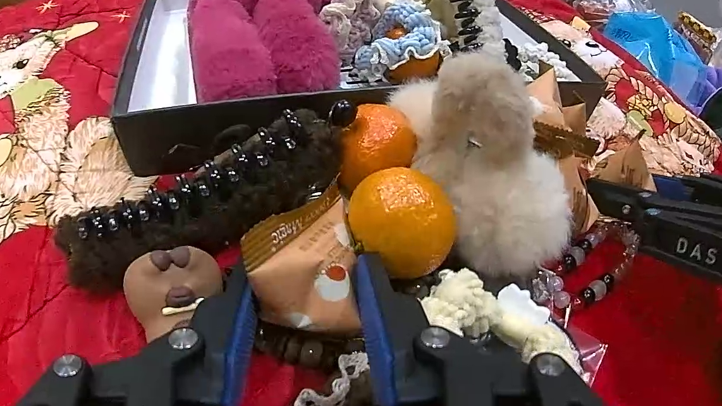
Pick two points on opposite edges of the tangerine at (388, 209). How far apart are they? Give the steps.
Actual size ≈ 4.0 cm
Opposite edges: (357, 184), (446, 256)
Size in pixels = √((446 - 357)² + (256 - 184)²) = 114 px
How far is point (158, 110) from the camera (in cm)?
15.6
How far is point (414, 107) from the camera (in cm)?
16.5
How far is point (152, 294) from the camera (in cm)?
11.1
